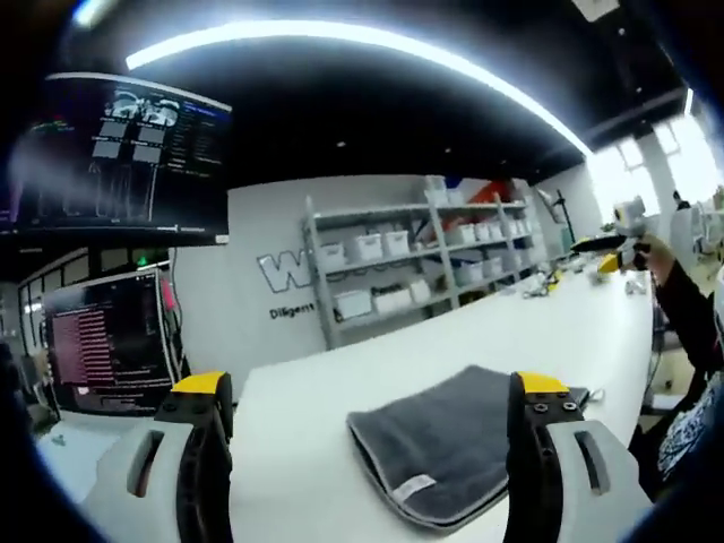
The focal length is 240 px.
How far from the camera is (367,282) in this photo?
3.093 m

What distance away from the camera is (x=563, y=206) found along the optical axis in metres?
1.665

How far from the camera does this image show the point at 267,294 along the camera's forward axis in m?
2.609

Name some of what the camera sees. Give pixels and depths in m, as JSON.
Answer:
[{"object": "white tabletop", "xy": [543, 328], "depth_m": 0.634}, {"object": "folded towel", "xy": [453, 441], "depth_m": 0.284}]

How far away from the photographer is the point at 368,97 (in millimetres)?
1929

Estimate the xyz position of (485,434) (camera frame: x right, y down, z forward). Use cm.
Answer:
(18.6, 25.5, 27.3)

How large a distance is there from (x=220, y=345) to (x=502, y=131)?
4.744 metres

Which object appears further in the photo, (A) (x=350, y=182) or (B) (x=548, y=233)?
(B) (x=548, y=233)

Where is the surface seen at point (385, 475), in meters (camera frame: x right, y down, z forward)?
(0.027, 0.288, 0.245)

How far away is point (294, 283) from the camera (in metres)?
2.757

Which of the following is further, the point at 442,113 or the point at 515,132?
the point at 515,132

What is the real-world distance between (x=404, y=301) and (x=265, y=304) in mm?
1643

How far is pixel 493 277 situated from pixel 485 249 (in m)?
0.938

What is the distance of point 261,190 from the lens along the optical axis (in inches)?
109.04

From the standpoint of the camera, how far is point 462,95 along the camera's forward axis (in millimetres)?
2014

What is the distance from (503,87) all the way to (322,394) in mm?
2800

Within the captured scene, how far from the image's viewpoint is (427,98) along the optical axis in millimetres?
2041

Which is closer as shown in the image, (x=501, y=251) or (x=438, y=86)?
(x=438, y=86)
